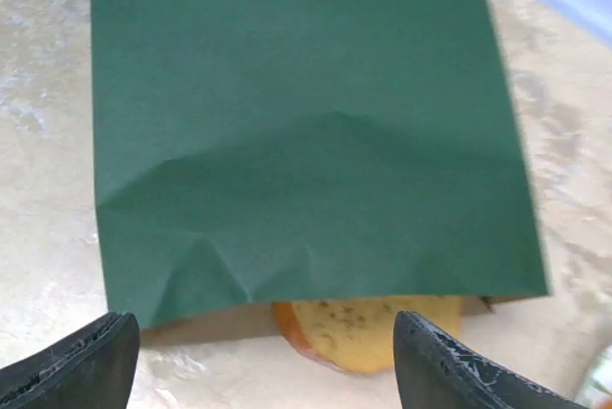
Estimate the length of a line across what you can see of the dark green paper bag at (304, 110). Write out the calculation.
Real size ≈ 23.2 cm
Edges: (95, 128), (507, 94)
Size in the image = √((507 − 95)² + (128 − 94)²) = 413 px
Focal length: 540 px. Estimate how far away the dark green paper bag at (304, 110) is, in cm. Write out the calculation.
Distance = focal length × real size / size in the image = 540 × 23.2 / 413 = 30.3 cm
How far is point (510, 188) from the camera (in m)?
0.30
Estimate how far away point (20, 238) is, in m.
0.34
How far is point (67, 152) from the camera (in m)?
0.36
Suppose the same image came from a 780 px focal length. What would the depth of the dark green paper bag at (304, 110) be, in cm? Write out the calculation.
Distance = focal length × real size / size in the image = 780 × 23.2 / 413 = 43.8 cm
